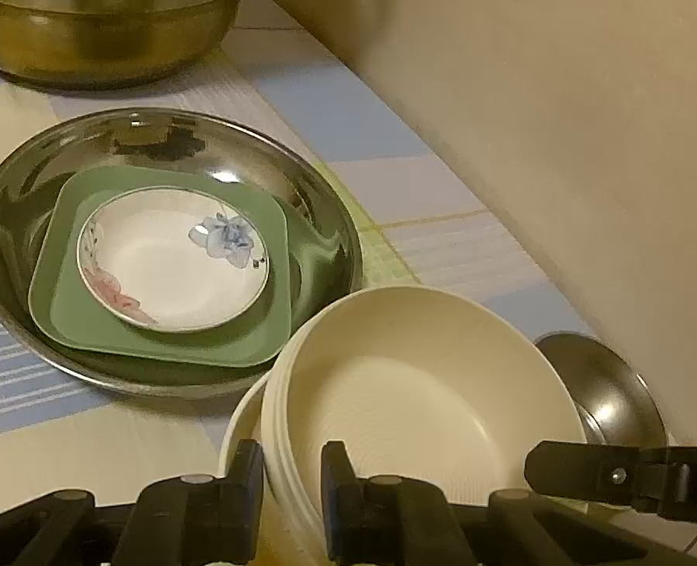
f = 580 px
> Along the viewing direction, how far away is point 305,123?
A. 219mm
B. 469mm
B.
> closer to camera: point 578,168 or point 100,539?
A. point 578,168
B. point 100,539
B.
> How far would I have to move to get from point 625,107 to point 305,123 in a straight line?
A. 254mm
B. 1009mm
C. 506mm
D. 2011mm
A.
